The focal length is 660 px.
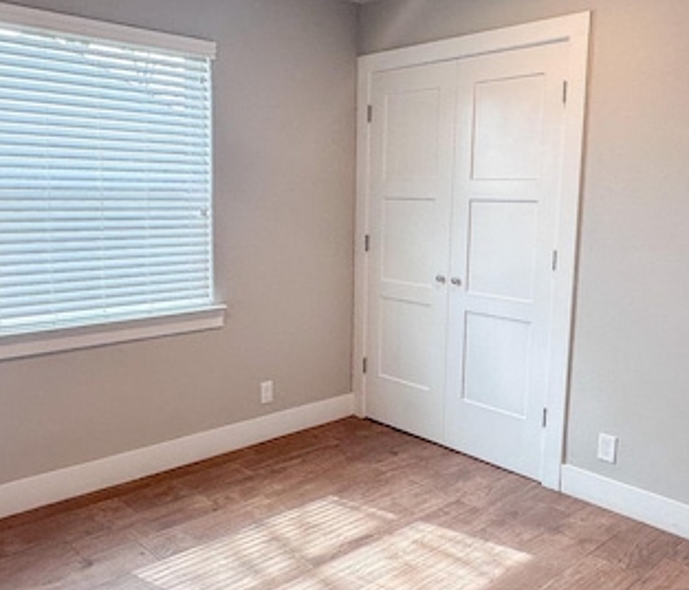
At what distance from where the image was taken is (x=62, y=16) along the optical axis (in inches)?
105

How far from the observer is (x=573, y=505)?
306 cm

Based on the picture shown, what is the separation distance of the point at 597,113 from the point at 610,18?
0.39m

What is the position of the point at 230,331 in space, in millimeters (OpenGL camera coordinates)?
(-620, -192, -3482)

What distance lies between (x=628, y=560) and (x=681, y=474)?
1.48 feet

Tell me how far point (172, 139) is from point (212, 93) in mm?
330

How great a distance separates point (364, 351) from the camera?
13.5 feet

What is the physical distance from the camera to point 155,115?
3.04m

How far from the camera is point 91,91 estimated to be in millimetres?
2811

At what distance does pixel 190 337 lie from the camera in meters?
3.32

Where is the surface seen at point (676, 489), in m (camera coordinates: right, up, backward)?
(1.38, -0.81, -2.82)

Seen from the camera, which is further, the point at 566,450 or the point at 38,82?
the point at 566,450

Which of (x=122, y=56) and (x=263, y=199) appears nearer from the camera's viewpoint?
(x=122, y=56)

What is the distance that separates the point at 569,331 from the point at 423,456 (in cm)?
105

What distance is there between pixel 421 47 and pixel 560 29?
791mm

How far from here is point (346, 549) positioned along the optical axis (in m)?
2.63

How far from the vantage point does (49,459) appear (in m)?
2.89

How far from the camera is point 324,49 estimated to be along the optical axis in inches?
146

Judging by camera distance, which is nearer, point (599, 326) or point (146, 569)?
point (146, 569)

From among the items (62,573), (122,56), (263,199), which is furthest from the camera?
(263,199)

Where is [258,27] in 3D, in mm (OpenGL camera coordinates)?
(-456, 1400, -3384)

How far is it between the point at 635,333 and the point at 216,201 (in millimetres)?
2059

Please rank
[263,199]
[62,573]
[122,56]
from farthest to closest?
1. [263,199]
2. [122,56]
3. [62,573]
